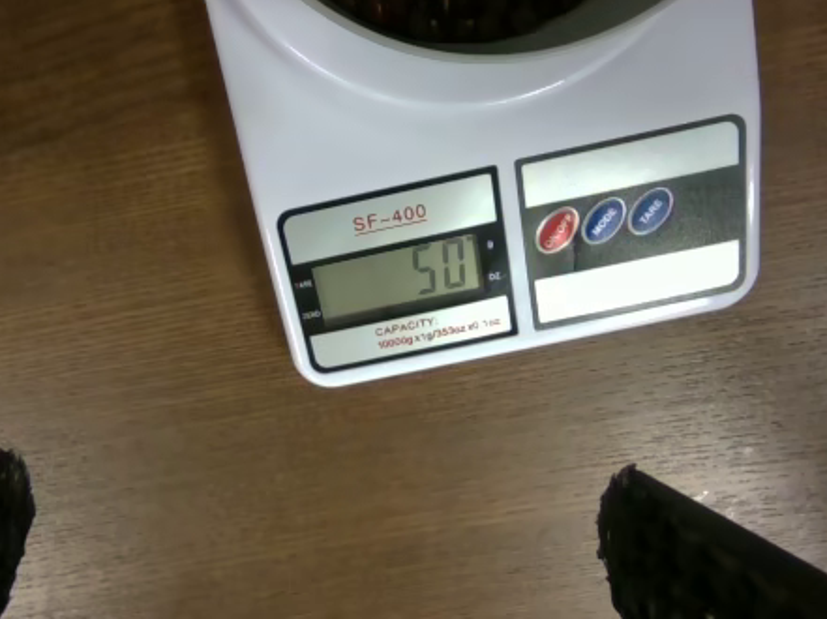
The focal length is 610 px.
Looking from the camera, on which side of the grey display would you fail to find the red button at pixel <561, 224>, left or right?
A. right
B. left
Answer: B. left
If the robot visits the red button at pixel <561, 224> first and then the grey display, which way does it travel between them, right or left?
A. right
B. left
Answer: B. left
